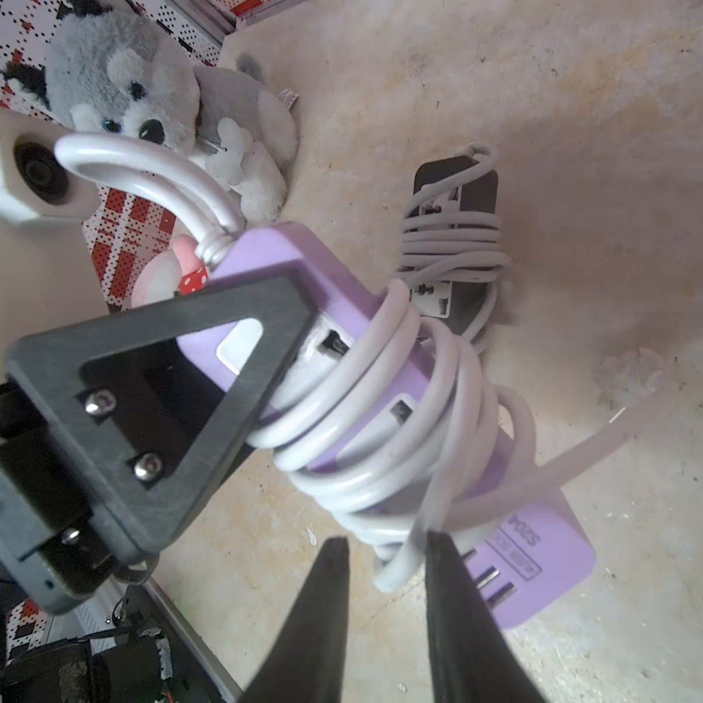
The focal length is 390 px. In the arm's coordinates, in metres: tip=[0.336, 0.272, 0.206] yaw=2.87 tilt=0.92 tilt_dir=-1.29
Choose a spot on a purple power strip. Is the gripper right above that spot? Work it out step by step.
Purple power strip: pixel (541, 566)
Where the gripper would land: (473, 539)
Error right in the picture ≈ 0.019 m
Error up in the picture ≈ -0.008 m
Picture right, in the arm's axes = (cos(yaw), sin(yaw)) = (cos(2.87), sin(2.87)) = (-0.963, 0.268)
Picture up, in the arm's axes = (-sin(yaw), cos(yaw)) = (-0.268, -0.963)
Move = error right × picture right + error up × picture up = 0.019 × (-0.963, 0.268) + (-0.008) × (-0.268, -0.963) = (-0.016, 0.013) m
New position = tip + move = (0.336, 0.272) + (-0.016, 0.013) = (0.320, 0.285) m
Length of the move = √((-0.016)² + 0.013²) = 0.021 m
Lined up (within 0.02 m)? 0.021 ≥ 0.02, so no
